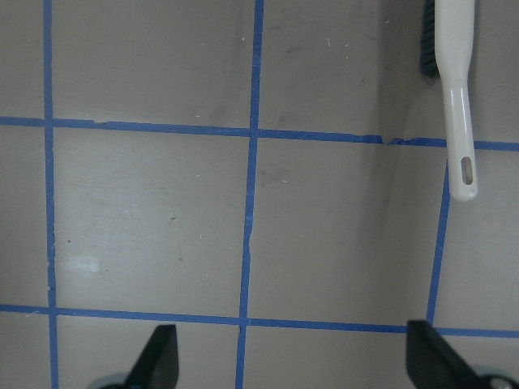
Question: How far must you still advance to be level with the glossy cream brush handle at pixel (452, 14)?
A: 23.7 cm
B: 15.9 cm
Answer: A: 23.7 cm

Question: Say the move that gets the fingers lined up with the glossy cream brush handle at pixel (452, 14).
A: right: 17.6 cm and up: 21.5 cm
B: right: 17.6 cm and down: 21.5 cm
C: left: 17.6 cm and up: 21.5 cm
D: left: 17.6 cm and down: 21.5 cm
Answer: A: right: 17.6 cm and up: 21.5 cm

